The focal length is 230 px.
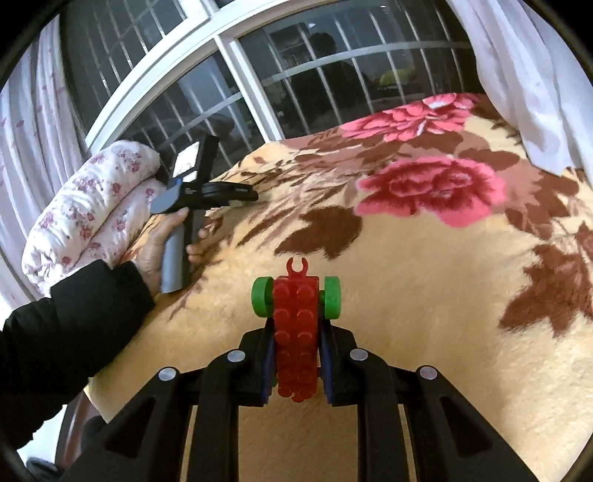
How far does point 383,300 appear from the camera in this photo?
0.154 m

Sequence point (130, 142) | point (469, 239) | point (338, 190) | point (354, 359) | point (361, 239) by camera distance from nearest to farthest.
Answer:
point (354, 359), point (469, 239), point (361, 239), point (338, 190), point (130, 142)

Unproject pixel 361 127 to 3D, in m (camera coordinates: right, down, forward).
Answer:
(0.154, -0.321, 0.484)

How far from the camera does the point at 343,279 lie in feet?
0.639

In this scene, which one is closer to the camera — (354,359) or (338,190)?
(354,359)

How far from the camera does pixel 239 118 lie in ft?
2.165

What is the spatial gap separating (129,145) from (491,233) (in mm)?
932

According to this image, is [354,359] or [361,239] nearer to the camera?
[354,359]

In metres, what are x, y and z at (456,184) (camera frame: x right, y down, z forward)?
(0.193, -0.089, 0.220)

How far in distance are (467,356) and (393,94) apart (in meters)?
0.713

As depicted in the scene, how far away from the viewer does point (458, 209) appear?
0.197 meters

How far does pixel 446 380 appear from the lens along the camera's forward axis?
60 millimetres

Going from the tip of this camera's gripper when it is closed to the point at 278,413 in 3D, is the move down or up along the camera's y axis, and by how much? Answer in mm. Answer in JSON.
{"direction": "down", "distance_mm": 51}

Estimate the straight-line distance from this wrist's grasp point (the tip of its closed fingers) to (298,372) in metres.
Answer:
0.034

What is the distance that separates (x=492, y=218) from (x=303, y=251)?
212 mm

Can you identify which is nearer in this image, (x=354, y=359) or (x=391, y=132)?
(x=354, y=359)

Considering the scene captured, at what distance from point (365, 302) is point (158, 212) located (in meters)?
0.261

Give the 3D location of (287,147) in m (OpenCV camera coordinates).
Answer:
(-0.028, -0.288, 0.547)

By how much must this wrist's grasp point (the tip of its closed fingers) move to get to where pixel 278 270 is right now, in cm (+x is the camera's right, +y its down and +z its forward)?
(-2.3, -2.3, 11.2)

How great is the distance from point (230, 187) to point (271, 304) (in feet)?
0.736

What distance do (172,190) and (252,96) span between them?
0.437 metres

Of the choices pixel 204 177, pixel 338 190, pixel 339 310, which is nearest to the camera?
pixel 339 310

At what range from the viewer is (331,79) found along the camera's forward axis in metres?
0.523

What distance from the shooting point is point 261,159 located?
55.7 centimetres

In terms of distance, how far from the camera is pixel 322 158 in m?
0.425

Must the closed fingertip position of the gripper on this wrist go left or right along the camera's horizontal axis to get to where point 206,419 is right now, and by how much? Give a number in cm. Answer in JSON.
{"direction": "left", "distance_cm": 2.7}

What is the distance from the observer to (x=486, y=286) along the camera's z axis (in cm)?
11.7
